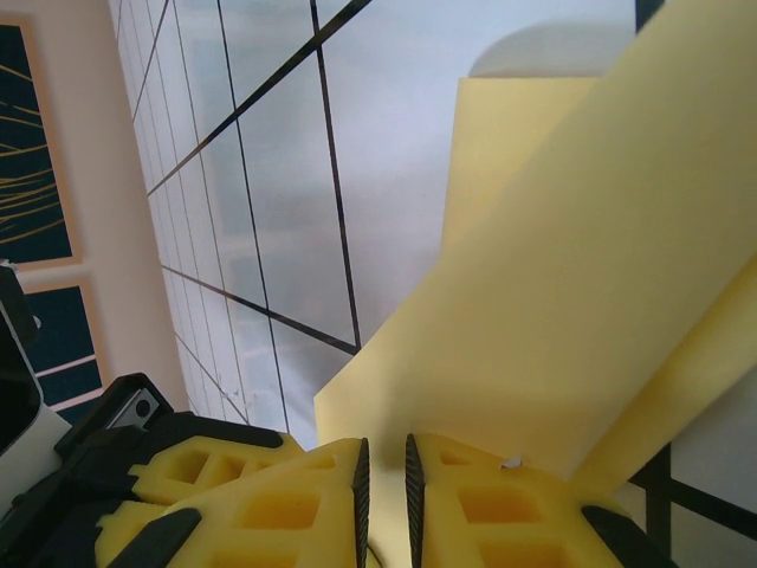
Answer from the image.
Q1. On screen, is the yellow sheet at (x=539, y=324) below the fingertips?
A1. No

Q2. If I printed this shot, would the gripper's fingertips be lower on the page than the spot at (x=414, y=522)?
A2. No

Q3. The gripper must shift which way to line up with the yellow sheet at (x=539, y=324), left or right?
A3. Right

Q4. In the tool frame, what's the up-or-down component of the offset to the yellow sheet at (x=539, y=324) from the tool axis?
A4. Up: 1.3 inches

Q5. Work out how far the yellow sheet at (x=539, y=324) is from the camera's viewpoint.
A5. 2.9 inches

